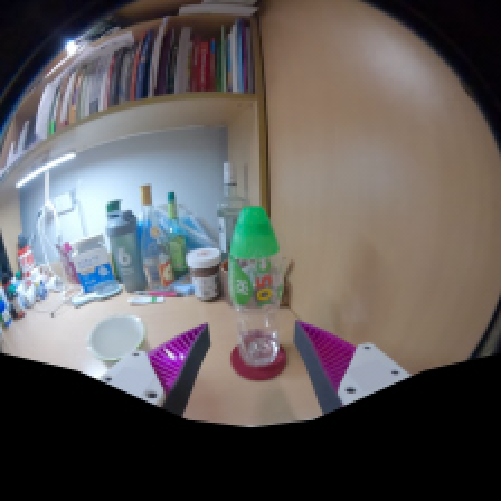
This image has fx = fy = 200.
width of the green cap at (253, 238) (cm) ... 4
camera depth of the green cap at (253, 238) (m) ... 0.20
